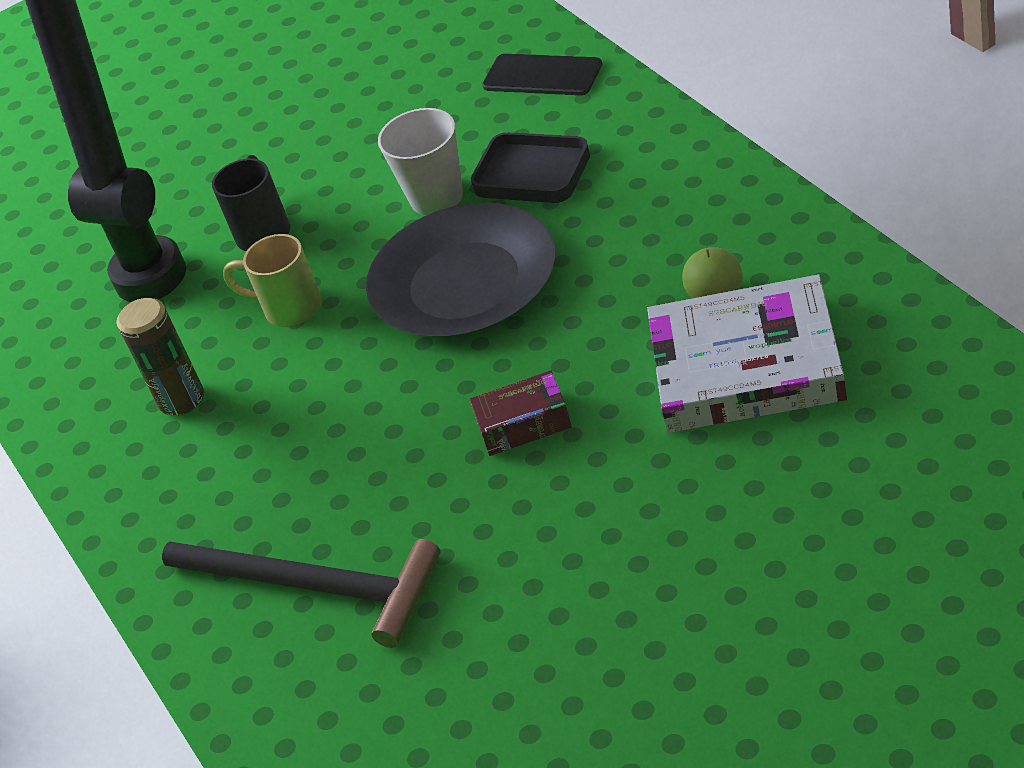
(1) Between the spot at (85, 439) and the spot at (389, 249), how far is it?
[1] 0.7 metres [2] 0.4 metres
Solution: 2
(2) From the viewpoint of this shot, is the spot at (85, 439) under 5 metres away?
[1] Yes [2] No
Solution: 1
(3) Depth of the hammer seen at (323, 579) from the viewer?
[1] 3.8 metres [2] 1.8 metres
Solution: 2
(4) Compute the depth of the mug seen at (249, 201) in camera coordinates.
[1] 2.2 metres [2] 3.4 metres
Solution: 1
